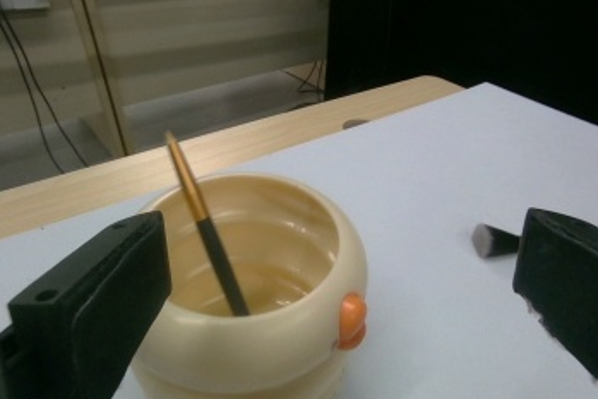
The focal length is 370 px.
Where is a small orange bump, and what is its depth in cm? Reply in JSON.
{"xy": [353, 309], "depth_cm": 12.9}
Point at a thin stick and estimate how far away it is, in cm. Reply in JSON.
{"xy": [191, 187], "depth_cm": 16.1}
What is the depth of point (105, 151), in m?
1.46
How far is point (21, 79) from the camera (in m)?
1.09
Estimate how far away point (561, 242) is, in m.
0.08
